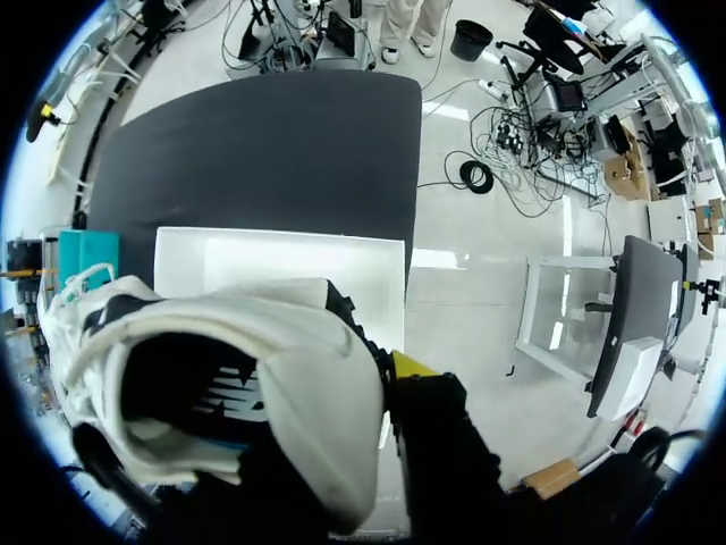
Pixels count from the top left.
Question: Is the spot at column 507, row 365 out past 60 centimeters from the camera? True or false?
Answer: True.

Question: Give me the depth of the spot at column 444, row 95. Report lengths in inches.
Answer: That's 44.6 inches.

